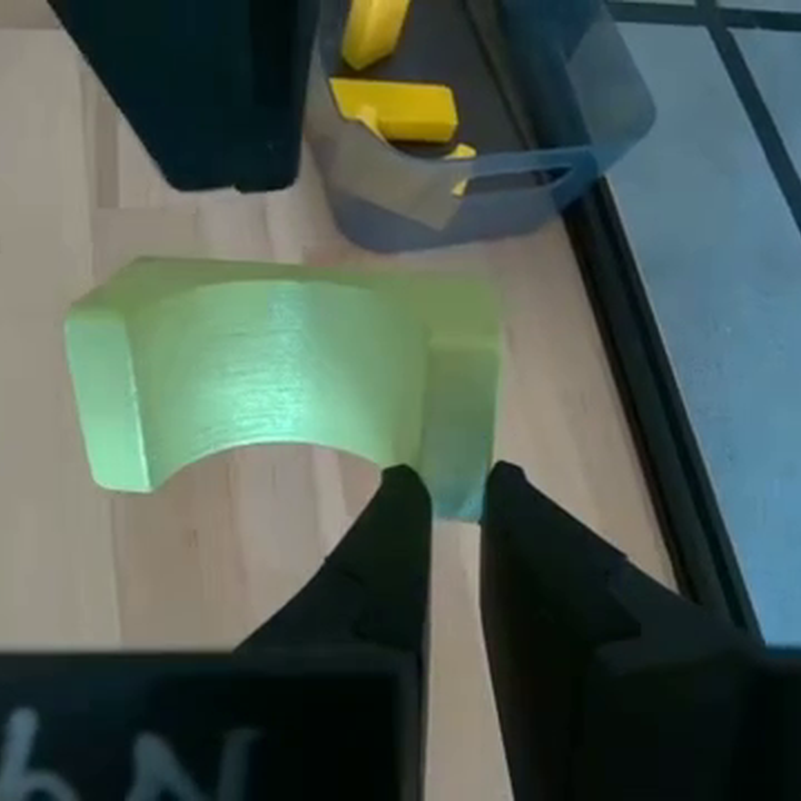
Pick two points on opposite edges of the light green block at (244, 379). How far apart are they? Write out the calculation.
True size ≈ 6.4 cm
Edge pixels: (70, 365), (496, 401)
Apparent size = √((496 − 70)² + (401 − 365)²) = 428 px
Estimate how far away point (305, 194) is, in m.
0.358
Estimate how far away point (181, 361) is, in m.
0.115
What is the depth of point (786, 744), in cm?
3.5
